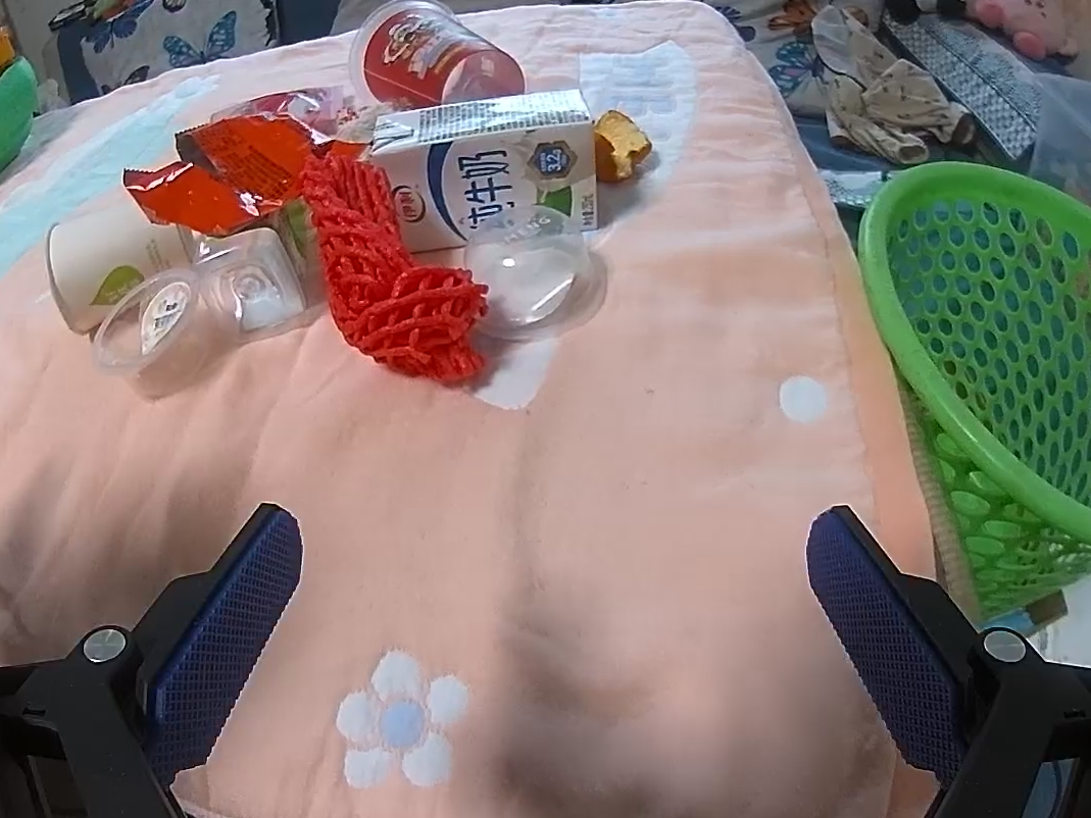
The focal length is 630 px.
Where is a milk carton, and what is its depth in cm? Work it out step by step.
Position in the image: (493, 182)
Edges: (475, 101), (493, 228)
Apparent span = √((493 − 475)² + (228 − 101)²) = 128 px
Actual span ≈ 6.4 cm
Distance from the camera = focal length × actual span / apparent span = 630 × 6.4 / 128 = 31.5 cm
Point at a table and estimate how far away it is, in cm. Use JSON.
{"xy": [652, 493], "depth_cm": 21.1}
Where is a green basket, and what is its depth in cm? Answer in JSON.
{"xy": [1048, 370], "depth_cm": 36.2}
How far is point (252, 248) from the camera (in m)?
0.255
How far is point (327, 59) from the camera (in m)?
0.565
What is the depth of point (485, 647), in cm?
17.7
